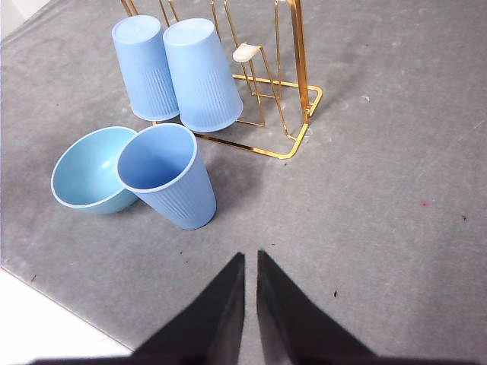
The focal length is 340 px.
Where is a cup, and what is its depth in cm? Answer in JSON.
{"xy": [210, 104], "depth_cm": 40.0}
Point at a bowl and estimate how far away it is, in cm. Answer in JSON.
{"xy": [85, 182], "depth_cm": 45.1}
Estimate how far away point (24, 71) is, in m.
0.70
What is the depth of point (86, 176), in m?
0.45
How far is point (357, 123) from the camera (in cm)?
43.6
